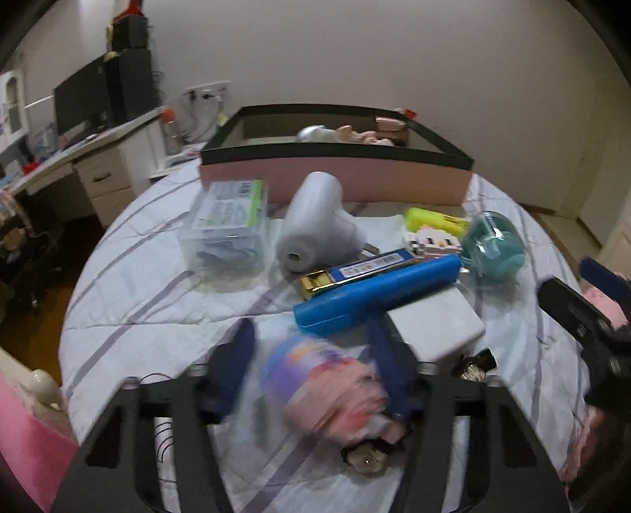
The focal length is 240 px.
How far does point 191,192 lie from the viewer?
0.24 metres

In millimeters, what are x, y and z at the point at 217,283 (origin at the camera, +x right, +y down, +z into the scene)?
(-60, 15, 151)

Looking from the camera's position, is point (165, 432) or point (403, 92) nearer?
point (165, 432)

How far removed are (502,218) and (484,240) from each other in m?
0.03

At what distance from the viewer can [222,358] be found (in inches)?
3.13

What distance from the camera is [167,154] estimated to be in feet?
3.47

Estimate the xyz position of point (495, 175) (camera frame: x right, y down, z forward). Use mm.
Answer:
(1519, -690, 1475)

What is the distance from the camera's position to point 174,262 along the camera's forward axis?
0.534 feet

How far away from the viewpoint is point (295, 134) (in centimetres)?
37.0

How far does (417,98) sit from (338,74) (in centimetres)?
49.6

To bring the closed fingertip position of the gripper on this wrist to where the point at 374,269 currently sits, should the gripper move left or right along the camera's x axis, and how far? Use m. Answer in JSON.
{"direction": "right", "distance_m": 0.039}

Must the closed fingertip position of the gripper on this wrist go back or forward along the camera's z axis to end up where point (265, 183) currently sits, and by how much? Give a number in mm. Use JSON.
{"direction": "forward", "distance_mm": 59}

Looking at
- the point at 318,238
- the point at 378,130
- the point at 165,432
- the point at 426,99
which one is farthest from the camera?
the point at 426,99

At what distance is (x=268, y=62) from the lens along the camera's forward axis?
0.92 metres

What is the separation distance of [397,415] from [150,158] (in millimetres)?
1261

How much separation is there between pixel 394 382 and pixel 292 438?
5.3 centimetres

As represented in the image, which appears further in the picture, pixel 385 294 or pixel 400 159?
pixel 400 159

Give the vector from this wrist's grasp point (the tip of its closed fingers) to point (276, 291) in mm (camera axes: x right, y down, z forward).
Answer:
(-20, -15, 18)

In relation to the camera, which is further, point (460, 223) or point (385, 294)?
point (460, 223)

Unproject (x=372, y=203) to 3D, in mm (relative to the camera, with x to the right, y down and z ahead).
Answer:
(61, -55, 226)

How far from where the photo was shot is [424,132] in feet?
0.95

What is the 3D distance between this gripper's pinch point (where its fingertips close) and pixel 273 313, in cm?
2.2

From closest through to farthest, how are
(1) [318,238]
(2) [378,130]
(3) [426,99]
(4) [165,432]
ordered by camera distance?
(4) [165,432]
(1) [318,238]
(2) [378,130]
(3) [426,99]

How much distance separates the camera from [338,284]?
132 millimetres

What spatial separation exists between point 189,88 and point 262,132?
3.508 ft

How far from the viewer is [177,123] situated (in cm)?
102.2

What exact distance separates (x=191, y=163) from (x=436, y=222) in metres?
0.32
